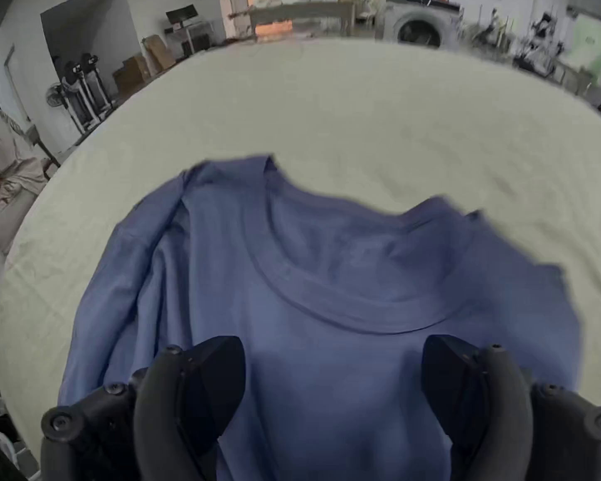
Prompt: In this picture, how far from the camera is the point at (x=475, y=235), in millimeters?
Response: 138 mm

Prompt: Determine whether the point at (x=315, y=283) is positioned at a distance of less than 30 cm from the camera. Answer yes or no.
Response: yes

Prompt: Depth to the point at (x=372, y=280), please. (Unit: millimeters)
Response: 140 mm

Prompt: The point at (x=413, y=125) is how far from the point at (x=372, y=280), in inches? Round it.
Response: 7 in

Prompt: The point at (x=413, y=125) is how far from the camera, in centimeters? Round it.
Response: 21 cm

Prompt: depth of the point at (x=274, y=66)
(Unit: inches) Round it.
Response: 15 in

